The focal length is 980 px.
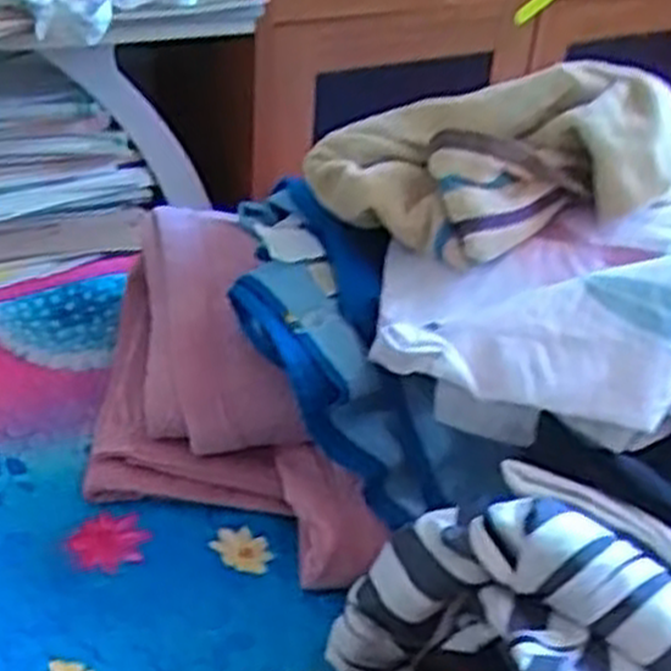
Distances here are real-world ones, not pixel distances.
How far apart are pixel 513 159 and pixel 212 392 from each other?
29.2cm

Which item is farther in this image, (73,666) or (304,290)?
(304,290)

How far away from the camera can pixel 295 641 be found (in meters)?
0.688

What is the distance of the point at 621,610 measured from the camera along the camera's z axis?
52.4 centimetres

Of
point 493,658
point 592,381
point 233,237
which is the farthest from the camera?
point 233,237

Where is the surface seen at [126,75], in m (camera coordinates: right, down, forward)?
(-0.223, -0.277, 1.044)

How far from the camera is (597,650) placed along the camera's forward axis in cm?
52.5

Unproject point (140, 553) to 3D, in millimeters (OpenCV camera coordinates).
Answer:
(-151, 169, 745)

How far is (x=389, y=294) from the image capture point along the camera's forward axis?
0.729m

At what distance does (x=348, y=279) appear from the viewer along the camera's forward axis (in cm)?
75.6

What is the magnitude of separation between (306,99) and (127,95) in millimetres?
236

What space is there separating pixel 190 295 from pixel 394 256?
0.176m

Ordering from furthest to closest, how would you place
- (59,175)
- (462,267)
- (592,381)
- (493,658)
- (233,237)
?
(59,175)
(233,237)
(462,267)
(592,381)
(493,658)

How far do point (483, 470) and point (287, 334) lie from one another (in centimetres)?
17.4

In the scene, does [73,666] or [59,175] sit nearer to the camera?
[73,666]

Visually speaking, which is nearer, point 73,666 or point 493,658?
point 493,658

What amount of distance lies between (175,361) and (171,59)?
41.6cm

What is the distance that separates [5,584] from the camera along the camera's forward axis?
2.313 feet

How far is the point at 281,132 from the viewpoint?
1.264 metres

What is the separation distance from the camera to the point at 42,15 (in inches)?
33.23

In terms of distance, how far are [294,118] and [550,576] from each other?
83.2 cm

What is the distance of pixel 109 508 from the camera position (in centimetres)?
79.7

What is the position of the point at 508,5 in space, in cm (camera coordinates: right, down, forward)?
(20.4, -39.2, 120.1)
